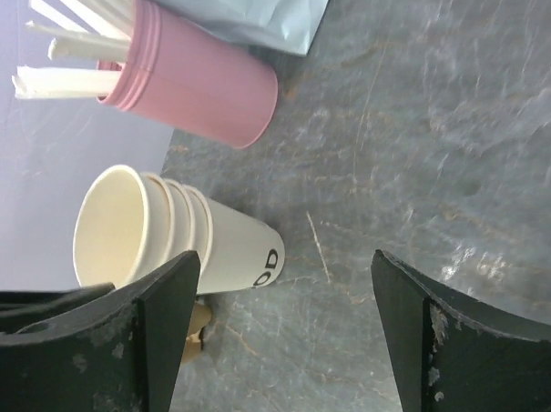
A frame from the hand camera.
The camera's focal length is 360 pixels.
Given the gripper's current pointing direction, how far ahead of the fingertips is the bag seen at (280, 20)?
272 millimetres
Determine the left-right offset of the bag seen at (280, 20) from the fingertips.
left: 5 millimetres
